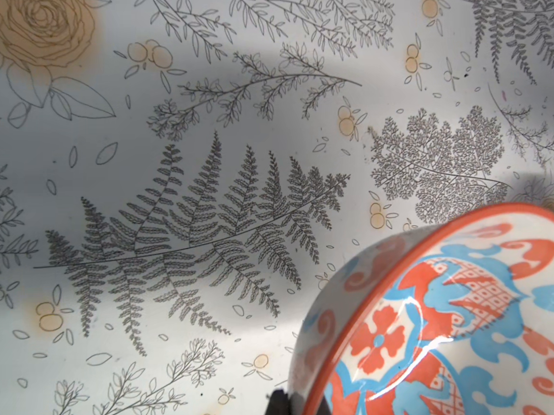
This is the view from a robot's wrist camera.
Question: From where this photo was taken, how far away is the point at (x=245, y=414)?
Answer: Estimated at 7.3 inches.

Question: Please report the distance between the lens and the point at (x=112, y=64).
Answer: Close to 6.0 inches.

Question: Work out whether the point at (x=542, y=42) or the point at (x=418, y=126) is the more distant one.
Answer: The point at (x=542, y=42) is the more distant one.

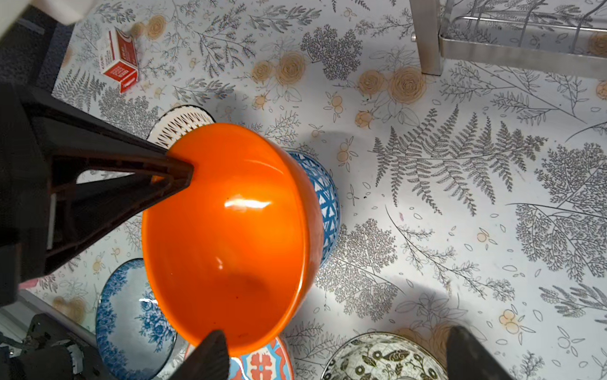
Question: From where this photo was taken, how far away is the point at (x=542, y=26)?
Answer: Estimated at 10.7 inches.

Question: Please report the distance between the lens and the point at (x=601, y=217).
Answer: Close to 9.5 inches.

Question: Work out whether the point at (x=198, y=295) or the point at (x=397, y=351) is the more distant one.
Answer: The point at (x=397, y=351) is the more distant one.

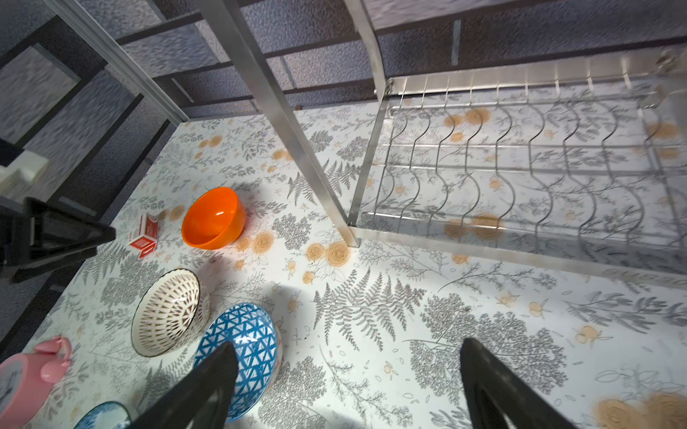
Question: From where this photo was taken, how far away is the point at (x=482, y=63)?
Answer: Estimated at 17.6 inches.

Question: Please report the distance between the lens and the point at (x=360, y=63).
Answer: Close to 19.7 inches.

Question: Work out whether the point at (x=225, y=397) or the point at (x=287, y=414) is the more distant one.
Answer: The point at (x=287, y=414) is the more distant one.

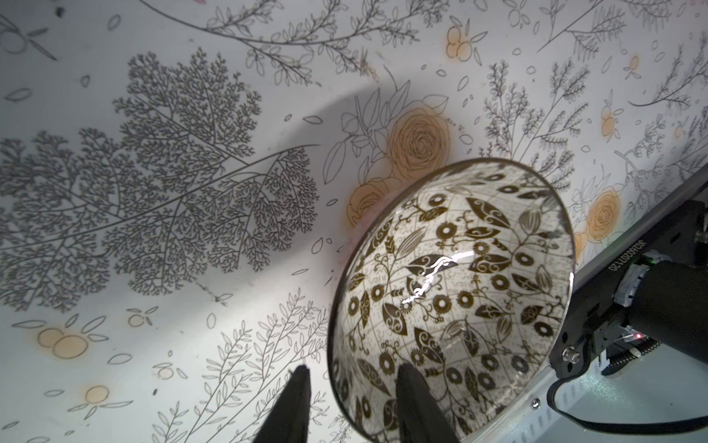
Question: From where this photo was taken, how far away is the point at (x=162, y=322)?
Answer: Estimated at 4.8 inches.

Question: Please report the distance between the lens and the point at (x=177, y=320).
Answer: Close to 4.9 inches.

